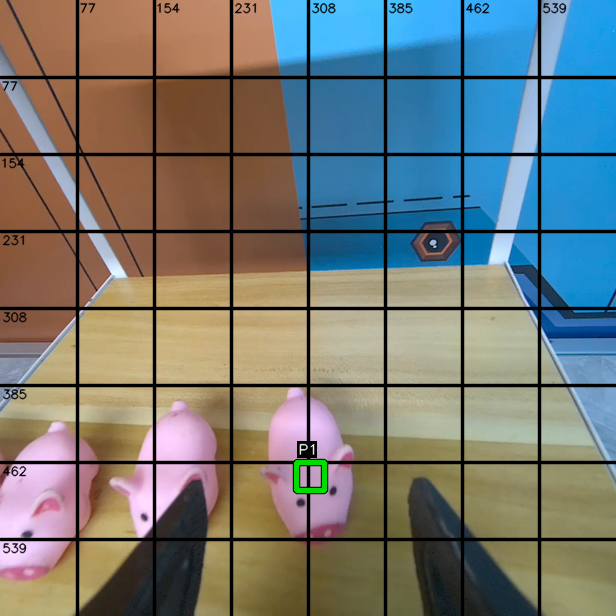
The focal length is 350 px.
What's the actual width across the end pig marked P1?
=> 3.1 cm
